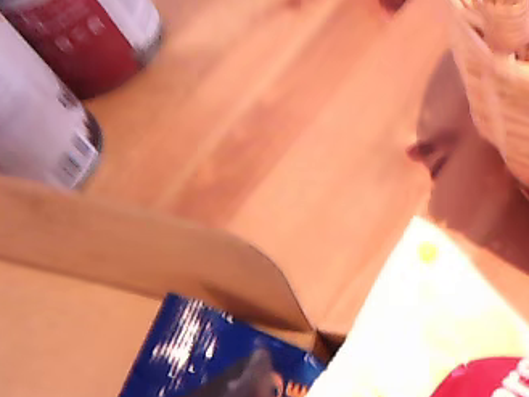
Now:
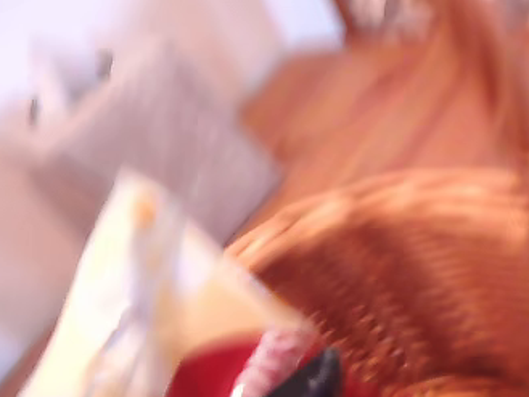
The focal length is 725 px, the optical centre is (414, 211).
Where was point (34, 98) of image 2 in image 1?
out of view
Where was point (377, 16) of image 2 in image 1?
out of view
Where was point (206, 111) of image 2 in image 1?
out of view
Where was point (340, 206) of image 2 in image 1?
out of view
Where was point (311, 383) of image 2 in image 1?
on the gripper
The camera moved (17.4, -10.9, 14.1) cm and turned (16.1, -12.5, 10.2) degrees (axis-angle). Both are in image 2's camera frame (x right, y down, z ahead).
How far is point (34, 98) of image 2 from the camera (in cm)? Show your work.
Match in image 1: out of view, so can't triangulate
Depth by eye: about 47.2 cm
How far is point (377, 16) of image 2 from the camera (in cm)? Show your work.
Match in image 1: out of view, so can't triangulate
Depth by eye: about 58.1 cm
